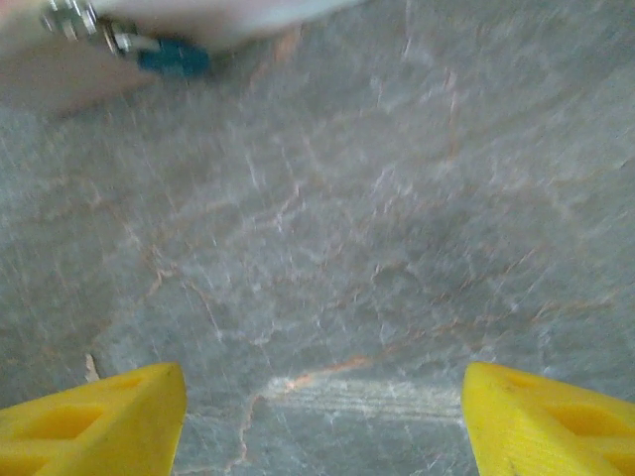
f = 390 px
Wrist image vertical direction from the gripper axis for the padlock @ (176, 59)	up
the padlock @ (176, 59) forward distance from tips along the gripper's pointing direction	5 inches
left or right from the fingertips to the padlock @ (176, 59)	left
